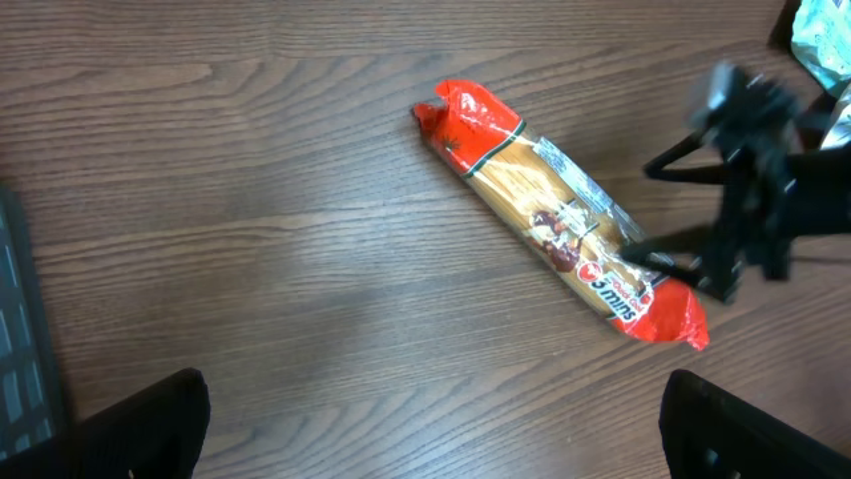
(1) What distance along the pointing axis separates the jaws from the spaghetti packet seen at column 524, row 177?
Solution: 0.265 metres
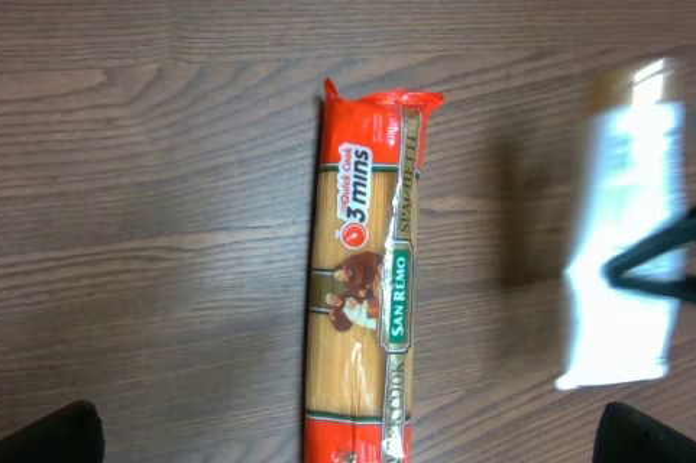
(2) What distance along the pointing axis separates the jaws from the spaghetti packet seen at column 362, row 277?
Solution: 0.226 metres
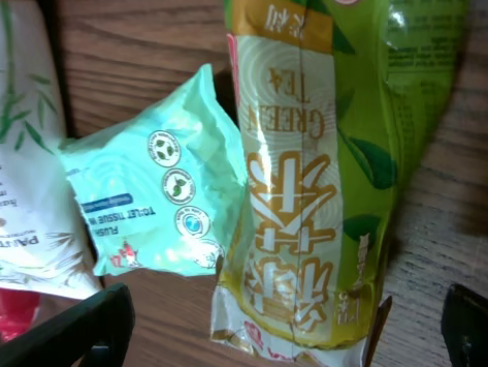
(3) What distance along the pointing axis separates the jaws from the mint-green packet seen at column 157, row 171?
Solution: 0.049 metres
